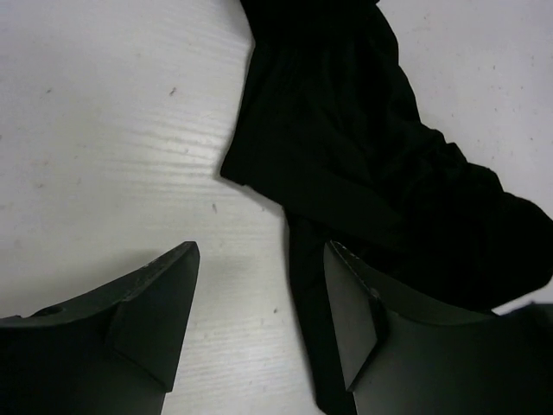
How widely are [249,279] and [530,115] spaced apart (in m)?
0.357

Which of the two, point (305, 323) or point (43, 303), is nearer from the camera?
point (43, 303)

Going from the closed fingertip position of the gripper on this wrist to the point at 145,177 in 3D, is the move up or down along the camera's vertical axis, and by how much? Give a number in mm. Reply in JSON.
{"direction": "up", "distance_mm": 34}

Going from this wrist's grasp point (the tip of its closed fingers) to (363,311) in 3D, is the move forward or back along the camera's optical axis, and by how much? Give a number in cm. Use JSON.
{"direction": "back", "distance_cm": 6.5}

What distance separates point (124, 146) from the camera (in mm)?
164

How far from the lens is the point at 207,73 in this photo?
0.184m

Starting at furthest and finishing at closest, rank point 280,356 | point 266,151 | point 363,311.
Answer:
1. point 280,356
2. point 266,151
3. point 363,311

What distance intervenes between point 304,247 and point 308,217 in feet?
0.061

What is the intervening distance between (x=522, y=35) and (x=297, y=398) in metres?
0.407

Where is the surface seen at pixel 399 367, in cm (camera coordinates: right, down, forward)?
(2.4, 2.9, 6.2)

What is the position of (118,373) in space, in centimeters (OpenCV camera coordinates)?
(-3.3, 3.5, 7.3)

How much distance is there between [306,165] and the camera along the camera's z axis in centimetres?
19.8

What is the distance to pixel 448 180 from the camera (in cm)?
24.6

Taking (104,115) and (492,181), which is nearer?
(104,115)

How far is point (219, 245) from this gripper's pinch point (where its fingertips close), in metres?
0.045

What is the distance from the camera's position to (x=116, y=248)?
0.163 metres

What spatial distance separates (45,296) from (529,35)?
0.478 meters

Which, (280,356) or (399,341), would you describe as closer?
(399,341)

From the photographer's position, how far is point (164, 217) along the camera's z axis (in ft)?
0.569

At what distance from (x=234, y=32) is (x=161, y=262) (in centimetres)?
14.4

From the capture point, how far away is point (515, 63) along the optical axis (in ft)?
1.108

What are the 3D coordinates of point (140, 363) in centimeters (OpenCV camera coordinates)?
(-3.3, 3.8, 8.4)

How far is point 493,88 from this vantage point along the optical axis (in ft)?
1.046

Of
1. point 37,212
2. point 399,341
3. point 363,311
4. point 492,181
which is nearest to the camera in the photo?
point 399,341

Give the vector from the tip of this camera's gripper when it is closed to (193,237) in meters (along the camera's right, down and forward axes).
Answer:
(-0.036, -0.003, 0.031)

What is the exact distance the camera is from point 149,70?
169 millimetres
